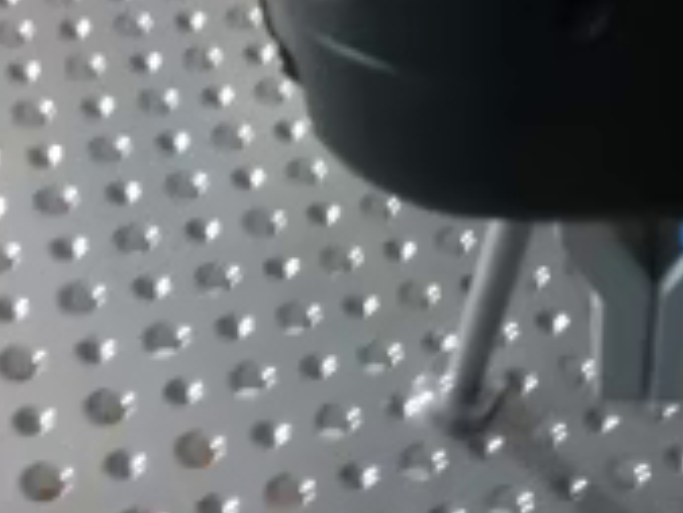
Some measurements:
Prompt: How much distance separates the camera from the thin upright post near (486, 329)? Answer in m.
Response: 0.244 meters

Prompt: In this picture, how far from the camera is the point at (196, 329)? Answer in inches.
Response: 10.7 inches

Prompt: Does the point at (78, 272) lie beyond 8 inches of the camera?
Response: yes

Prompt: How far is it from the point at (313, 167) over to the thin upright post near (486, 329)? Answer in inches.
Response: 3.2 inches

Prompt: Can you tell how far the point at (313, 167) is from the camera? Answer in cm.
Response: 30.8 centimeters

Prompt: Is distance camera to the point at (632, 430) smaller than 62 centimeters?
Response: yes

